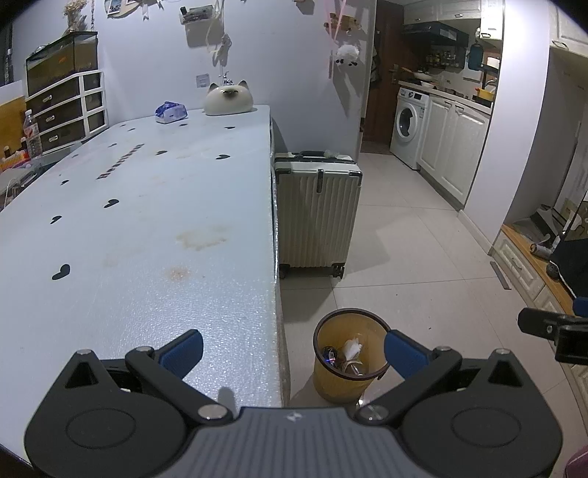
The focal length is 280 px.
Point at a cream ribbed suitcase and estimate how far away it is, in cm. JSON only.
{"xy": [319, 189], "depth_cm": 102.9}
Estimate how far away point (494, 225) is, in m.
1.462
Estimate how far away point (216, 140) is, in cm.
57.3
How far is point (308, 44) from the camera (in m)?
0.811
